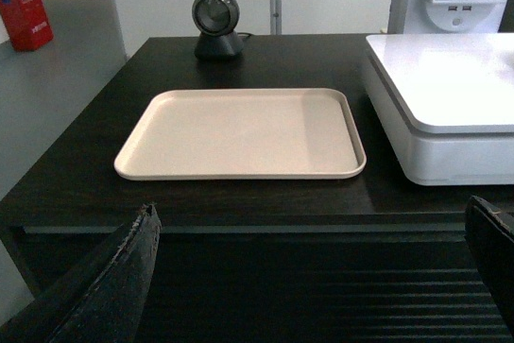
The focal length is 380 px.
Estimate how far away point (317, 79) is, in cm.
66.3
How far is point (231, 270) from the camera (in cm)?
41.9
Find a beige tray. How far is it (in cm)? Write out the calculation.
Pixel: (197, 134)
Edge pixels: (129, 135), (356, 133)
Size in the image = sqrt((356 - 129)**2 + (135 - 133)**2) = 227 px
Physical size ~ 29.7 cm
Distance from the camera = focal length * physical size / size in the image = 380 * 29.7 / 227 = 49.7 cm
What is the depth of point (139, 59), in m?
0.762
